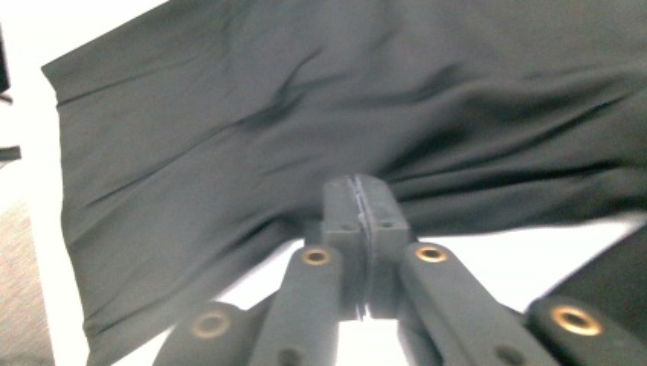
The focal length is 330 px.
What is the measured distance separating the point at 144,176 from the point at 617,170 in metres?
0.183

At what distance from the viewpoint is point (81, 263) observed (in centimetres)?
13.8

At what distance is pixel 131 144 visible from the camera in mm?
171

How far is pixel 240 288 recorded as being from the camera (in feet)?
0.366

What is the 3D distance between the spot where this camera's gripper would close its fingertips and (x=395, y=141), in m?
0.030

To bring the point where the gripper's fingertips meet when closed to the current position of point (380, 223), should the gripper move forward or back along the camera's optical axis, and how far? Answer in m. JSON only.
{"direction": "back", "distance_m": 0.035}

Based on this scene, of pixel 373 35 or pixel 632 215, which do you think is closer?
pixel 632 215

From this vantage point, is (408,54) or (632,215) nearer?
(632,215)

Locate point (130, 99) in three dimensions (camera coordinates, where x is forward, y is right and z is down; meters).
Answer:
(0.185, -0.108, -0.046)

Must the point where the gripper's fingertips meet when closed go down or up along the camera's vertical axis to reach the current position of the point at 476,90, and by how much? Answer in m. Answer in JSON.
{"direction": "up", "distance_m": 0.040}

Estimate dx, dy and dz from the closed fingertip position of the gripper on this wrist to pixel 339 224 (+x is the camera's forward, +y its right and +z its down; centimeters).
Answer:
(-3.3, -0.5, 0.4)

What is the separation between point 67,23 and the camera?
22.6 cm

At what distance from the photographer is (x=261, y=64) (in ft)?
0.560

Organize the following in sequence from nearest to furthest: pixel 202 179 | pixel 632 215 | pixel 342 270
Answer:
pixel 342 270
pixel 632 215
pixel 202 179

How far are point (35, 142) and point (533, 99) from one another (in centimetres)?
24.4

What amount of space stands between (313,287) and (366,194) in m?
0.036

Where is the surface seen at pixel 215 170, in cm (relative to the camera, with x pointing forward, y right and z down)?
(14.5, -4.7, -0.5)

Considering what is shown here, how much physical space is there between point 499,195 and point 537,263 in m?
0.021

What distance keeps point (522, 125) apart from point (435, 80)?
0.046m

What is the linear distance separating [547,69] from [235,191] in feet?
0.423

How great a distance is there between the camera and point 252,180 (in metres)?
0.135

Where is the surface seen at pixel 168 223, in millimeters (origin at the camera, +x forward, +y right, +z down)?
(136, -64, 17)

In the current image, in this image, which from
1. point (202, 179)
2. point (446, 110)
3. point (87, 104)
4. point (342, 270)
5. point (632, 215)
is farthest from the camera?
point (87, 104)

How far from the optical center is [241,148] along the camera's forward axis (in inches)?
5.84

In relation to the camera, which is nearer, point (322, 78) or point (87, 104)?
point (322, 78)

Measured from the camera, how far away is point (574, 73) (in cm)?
11.9

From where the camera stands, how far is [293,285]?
0.204ft
